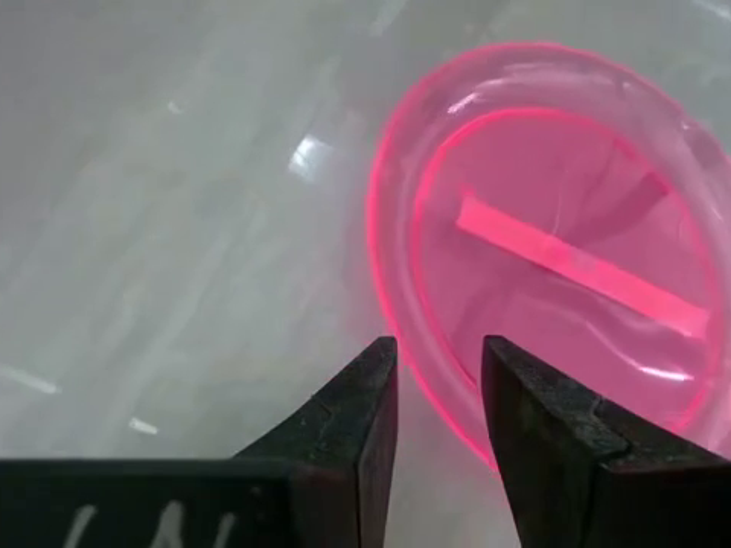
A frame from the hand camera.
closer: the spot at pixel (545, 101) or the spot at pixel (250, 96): the spot at pixel (250, 96)
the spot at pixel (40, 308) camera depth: 0.117 metres
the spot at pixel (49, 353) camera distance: 0.115 metres
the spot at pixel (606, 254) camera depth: 0.165 metres
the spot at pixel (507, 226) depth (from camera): 0.160 metres
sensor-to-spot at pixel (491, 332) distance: 0.147 metres
